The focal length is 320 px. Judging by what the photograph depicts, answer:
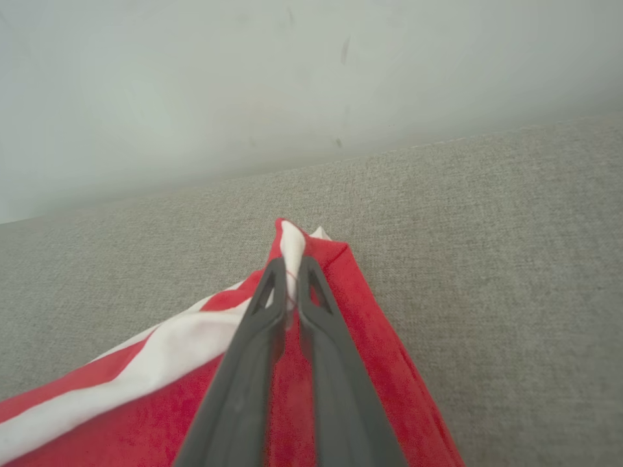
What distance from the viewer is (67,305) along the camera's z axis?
189 mm

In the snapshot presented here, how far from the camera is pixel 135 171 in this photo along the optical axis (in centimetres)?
39.5

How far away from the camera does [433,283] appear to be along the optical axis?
0.114 metres

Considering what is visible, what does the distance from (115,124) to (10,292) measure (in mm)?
198

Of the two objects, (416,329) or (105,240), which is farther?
(105,240)

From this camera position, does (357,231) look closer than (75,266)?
Yes

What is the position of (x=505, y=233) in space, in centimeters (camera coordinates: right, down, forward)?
(7.4, 0.0, 12.0)

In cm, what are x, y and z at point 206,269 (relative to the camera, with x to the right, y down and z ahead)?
(-5.5, 1.9, 16.4)

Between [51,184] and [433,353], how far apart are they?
54.2 cm

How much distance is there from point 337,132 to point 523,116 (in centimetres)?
16.2

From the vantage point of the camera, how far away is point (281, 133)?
0.325 meters

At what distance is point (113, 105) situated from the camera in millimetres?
323

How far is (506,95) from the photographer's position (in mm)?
268

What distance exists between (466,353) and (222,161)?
0.330 meters

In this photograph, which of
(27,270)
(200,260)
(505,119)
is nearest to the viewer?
(200,260)

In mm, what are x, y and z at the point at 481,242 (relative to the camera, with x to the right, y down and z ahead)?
(64, 4, 120)

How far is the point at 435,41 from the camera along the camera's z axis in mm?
245

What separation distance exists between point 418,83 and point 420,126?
4.1 cm

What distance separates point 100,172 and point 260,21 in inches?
11.60

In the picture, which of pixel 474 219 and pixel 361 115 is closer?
pixel 474 219

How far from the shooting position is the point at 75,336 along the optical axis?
167mm

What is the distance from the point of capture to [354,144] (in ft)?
1.069

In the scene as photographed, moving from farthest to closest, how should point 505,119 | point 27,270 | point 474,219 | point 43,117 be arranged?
1. point 43,117
2. point 505,119
3. point 27,270
4. point 474,219
